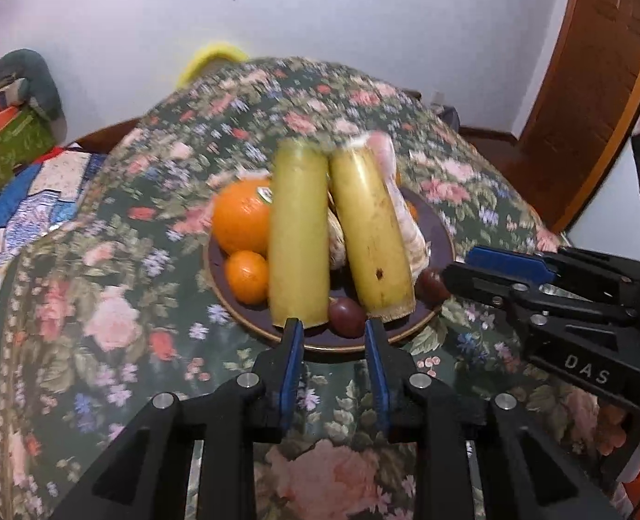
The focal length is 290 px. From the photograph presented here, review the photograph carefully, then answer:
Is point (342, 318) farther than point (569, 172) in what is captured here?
No

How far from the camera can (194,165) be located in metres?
0.31

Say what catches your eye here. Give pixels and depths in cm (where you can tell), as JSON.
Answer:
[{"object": "dark round plate", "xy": [441, 239], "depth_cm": 21.8}, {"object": "wooden door", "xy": [584, 85]}]

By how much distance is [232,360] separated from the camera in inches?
6.48

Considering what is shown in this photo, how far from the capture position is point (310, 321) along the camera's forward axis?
15.7cm

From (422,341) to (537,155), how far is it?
2252mm

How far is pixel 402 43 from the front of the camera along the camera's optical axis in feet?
3.75

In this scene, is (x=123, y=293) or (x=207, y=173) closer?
(x=123, y=293)

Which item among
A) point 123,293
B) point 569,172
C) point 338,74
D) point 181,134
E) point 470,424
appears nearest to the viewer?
point 470,424

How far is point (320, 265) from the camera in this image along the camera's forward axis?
6.31 inches

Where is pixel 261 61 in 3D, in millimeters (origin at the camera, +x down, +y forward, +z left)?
(-402, 469, 124)

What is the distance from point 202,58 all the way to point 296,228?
1327 millimetres

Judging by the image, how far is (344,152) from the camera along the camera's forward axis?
169 mm

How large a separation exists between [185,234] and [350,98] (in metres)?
0.39

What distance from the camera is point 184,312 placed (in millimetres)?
176

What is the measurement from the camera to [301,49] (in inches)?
43.11

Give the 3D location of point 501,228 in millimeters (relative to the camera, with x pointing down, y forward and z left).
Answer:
(-35, 272, -203)

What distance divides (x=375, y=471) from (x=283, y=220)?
0.15 meters
